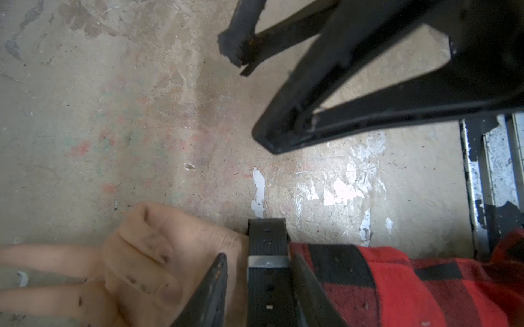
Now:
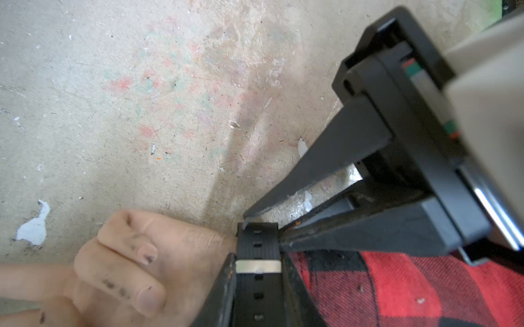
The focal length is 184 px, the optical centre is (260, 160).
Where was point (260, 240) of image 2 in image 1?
moved
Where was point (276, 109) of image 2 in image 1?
[227, 143]
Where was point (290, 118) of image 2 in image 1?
[242, 150]
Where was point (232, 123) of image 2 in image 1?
[187, 165]
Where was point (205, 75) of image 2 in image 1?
[157, 124]
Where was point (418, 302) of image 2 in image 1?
moved
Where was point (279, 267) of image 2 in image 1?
moved
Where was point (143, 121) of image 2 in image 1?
[104, 179]
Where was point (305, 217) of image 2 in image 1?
moved
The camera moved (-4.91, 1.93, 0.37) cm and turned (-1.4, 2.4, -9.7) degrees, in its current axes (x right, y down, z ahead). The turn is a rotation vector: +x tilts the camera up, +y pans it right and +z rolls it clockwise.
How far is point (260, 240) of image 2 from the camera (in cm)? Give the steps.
In image 1: it moved, so can't triangulate
Estimated depth ≈ 9.5 cm
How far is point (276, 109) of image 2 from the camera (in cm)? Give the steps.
In image 1: (227, 143)
Lens distortion: small
With the camera's turn undone = (227, 143) rotated by (1.4, -2.4, 9.7) degrees = (223, 132)
Shift in x = 223 − 276 = -53 px
Pixels from centre = 223 − 260 = -37 px
Depth = (focal length × move right − pixels from centre × move ahead) ÷ shift = (184 × (-4.91) − (-37) × 0.37) ÷ (-53) = (-903.44 − (-13.69)) ÷ (-53) = -889.75 ÷ (-53) = 16.8 cm
